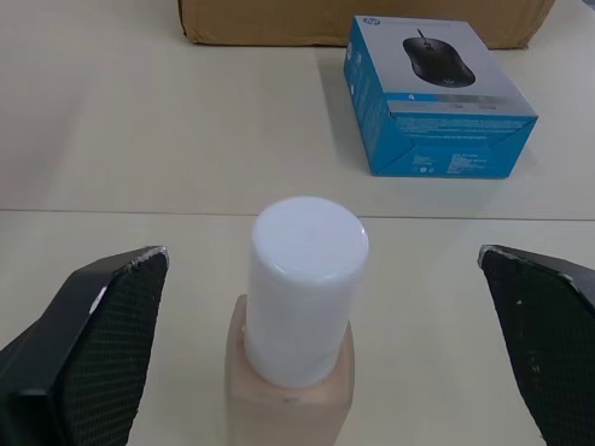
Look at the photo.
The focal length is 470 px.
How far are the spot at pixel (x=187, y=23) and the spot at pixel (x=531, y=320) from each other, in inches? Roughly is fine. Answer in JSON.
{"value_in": 13}
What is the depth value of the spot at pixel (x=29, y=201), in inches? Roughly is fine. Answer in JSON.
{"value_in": 9}
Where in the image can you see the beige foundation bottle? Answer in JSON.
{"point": [298, 342]}
